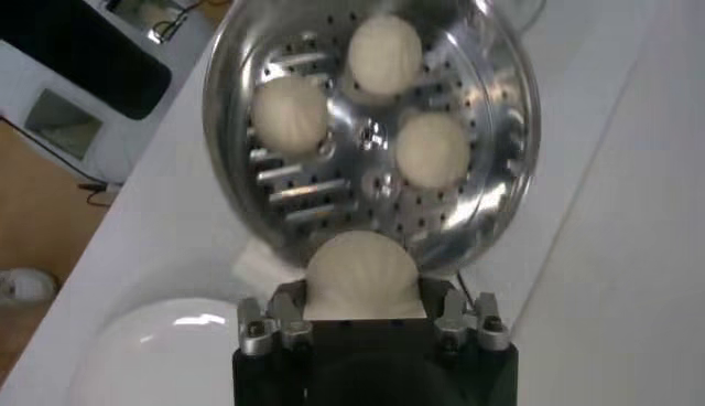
Q1. hey which is further back, the point at (26, 36) or the point at (412, 45)
A1. The point at (26, 36)

Q2. Let me know the depth of the point at (95, 306).
A2. 474 mm

Q3. The point at (647, 264) or the point at (128, 390), which one's closer?
A3. The point at (128, 390)

